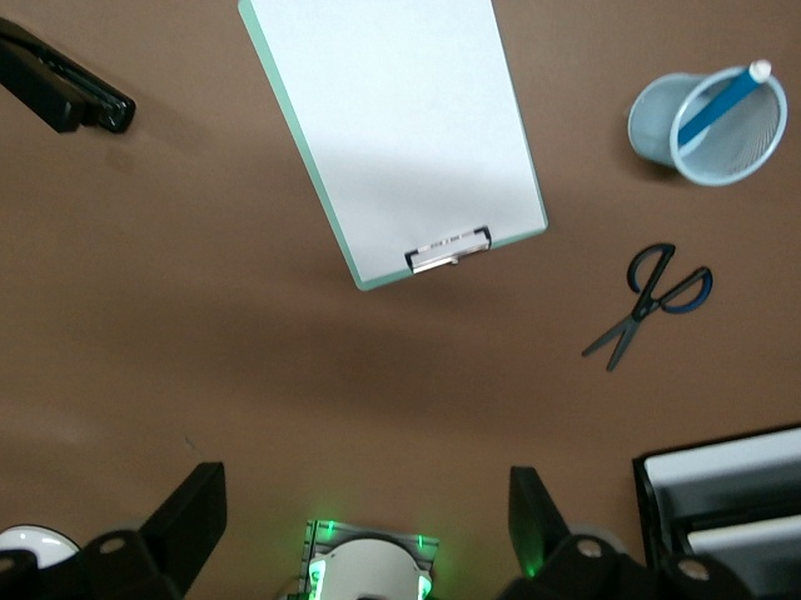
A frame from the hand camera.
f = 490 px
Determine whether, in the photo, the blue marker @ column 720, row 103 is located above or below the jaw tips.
above

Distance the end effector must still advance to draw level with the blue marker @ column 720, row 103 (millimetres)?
248 mm

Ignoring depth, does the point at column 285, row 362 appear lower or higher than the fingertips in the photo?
higher

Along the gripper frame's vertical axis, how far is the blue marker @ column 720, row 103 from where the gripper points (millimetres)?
194 mm up

